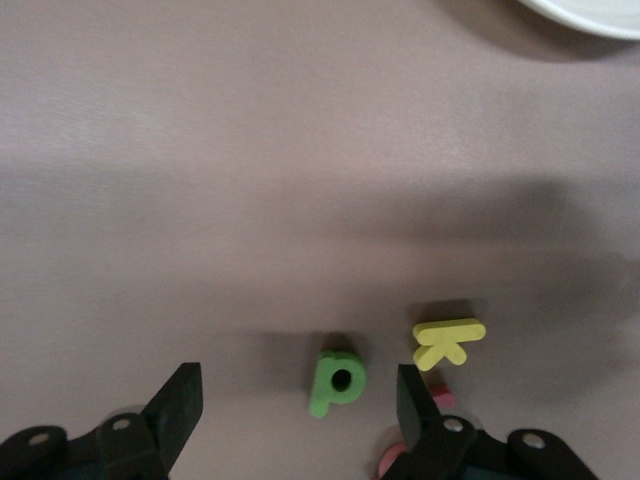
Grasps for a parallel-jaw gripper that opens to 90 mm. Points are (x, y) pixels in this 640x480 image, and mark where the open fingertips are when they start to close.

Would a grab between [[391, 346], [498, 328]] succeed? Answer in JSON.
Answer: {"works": true}

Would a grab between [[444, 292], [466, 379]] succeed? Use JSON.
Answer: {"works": true}

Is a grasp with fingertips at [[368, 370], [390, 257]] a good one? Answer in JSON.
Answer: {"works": false, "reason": "finger_hits_object"}

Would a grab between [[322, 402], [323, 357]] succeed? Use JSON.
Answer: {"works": false, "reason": "too_narrow"}

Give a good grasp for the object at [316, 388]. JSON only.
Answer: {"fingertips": [[289, 378], [384, 383]]}

